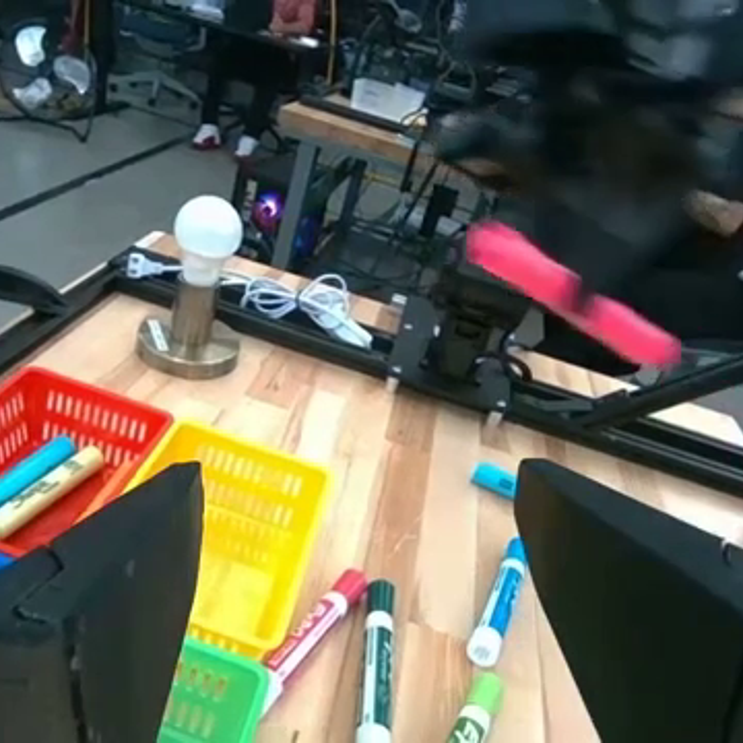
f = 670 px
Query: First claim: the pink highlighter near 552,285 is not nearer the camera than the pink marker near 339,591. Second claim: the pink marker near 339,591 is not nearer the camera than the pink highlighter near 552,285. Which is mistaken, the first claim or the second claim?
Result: The first claim.
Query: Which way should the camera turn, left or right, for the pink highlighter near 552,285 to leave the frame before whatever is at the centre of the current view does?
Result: Left.
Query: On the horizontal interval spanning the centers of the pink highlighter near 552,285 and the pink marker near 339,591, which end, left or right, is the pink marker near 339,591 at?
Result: Left.
